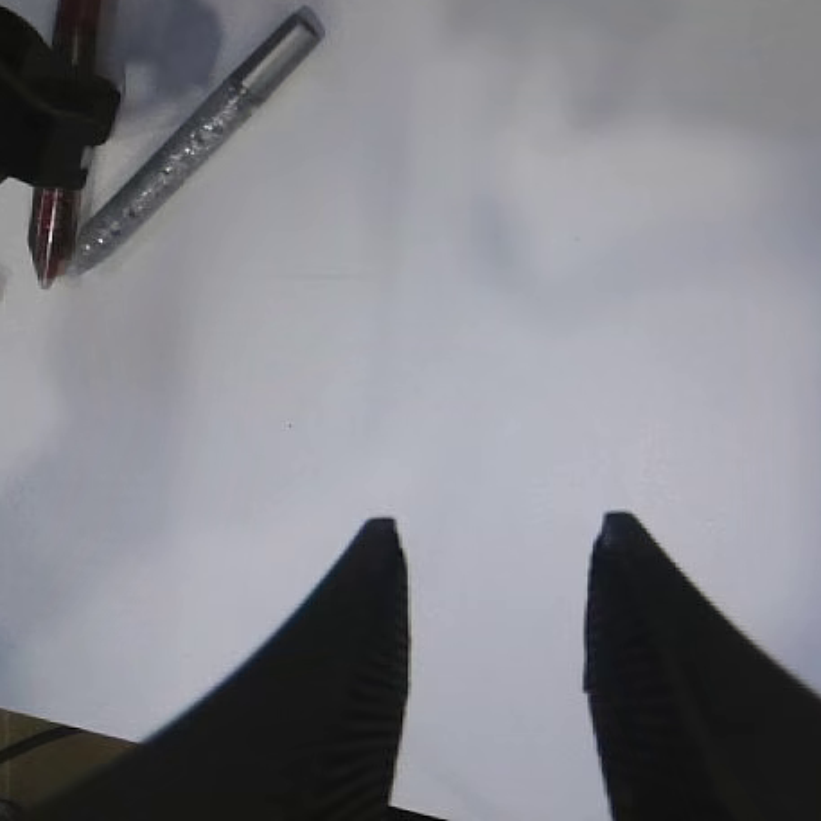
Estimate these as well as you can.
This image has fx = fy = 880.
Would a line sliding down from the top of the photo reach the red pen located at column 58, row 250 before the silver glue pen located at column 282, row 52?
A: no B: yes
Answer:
A
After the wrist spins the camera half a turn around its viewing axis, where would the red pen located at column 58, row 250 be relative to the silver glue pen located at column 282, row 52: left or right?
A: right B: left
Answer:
A
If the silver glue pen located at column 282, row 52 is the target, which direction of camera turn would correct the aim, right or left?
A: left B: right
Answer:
A
